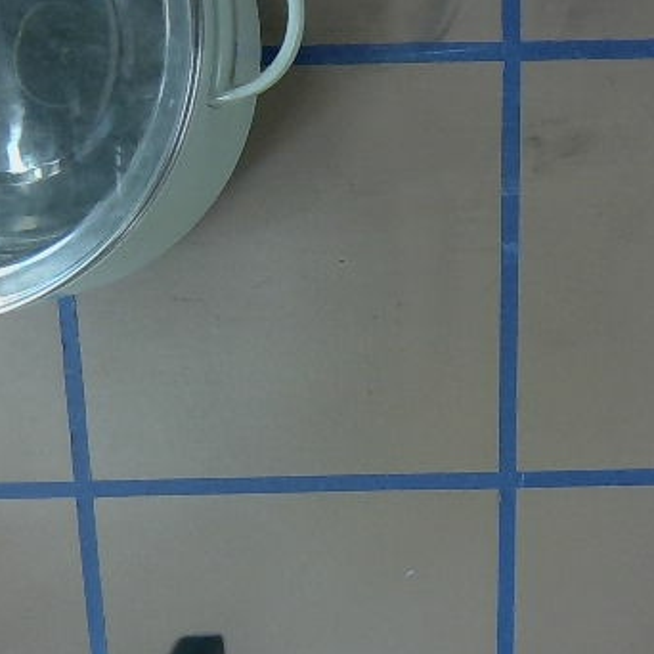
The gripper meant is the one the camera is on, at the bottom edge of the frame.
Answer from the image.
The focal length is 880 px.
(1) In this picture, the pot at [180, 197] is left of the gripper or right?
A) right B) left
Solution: B)
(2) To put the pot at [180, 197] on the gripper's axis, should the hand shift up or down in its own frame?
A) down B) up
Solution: B)
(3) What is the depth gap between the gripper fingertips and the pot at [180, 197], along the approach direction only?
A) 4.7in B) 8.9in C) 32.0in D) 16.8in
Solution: B)
